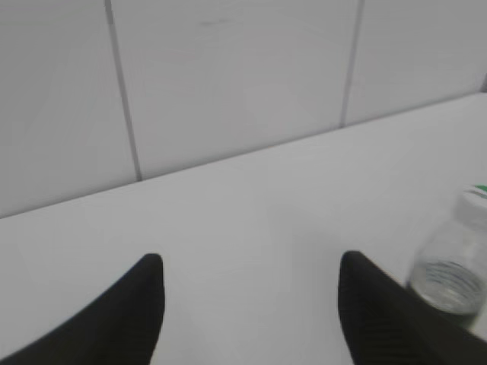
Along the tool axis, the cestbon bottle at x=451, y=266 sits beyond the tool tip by 14.7 cm.
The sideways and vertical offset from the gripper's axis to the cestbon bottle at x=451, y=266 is 15.6 cm to the right and 9.8 cm down.
